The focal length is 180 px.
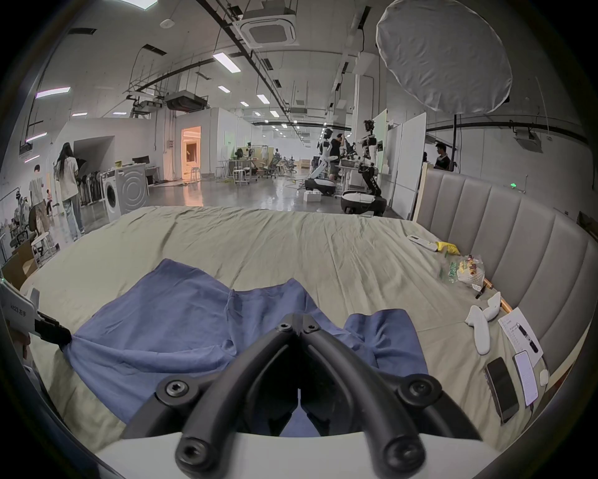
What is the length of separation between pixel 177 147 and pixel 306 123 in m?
5.506

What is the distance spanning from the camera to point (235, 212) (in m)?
0.906

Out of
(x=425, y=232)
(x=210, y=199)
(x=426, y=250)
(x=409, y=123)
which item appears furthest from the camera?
(x=210, y=199)

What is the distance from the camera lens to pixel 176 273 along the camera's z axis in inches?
15.27

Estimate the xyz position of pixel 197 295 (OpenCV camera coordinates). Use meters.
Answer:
(-0.225, 0.123, 0.336)

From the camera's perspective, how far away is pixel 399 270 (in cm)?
48.1

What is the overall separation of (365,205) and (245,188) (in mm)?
3438

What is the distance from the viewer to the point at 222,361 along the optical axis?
215 mm

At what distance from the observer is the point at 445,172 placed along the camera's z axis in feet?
2.200

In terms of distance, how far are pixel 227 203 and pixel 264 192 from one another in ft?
3.981

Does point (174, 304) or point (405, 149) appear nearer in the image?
point (174, 304)

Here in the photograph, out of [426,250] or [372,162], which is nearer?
[426,250]

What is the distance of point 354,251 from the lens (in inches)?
22.96

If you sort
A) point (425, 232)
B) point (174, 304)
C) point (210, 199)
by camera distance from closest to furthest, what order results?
point (174, 304) < point (425, 232) < point (210, 199)

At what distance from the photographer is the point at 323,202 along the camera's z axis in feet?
11.059

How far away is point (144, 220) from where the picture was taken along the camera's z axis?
2.385ft

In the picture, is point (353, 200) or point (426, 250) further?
point (353, 200)

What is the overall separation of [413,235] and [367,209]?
6.141ft

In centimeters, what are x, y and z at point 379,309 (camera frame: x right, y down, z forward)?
(17.6, 15.3, 34.5)

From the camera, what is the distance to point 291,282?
418mm

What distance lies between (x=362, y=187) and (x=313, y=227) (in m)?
4.680

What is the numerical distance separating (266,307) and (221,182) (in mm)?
6037

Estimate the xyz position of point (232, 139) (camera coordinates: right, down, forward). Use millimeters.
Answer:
(-2890, -4282, 6490)
